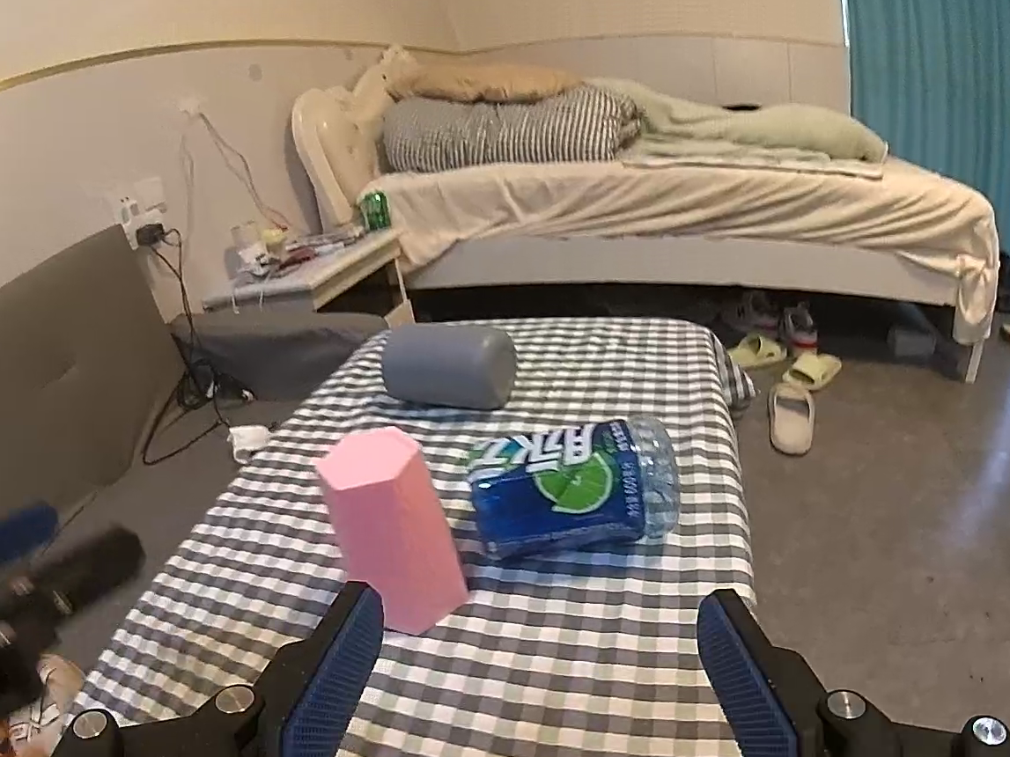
Prompt: For the pink cup and the grey cylinder at pixel [449, 364] to be equally far from the camera by moving only the grey cylinder at pixel [449, 364], should the grey cylinder at pixel [449, 364] go toward the camera or away from the camera?
Response: toward the camera

Prompt: Excluding the object nearer the left edge of the view, which one remains, the blue bottle at pixel [573, 488] or the pink cup?
Response: the blue bottle

Prompt: In a swap of the pink cup and the blue bottle at pixel [573, 488], is the blue bottle at pixel [573, 488]'s trip across the image toward the left or right?
Response: left

Prompt: When a scanner sweeps this picture from top to bottom, does it reach the pink cup later than the grey cylinder at pixel [449, 364]?
Response: yes

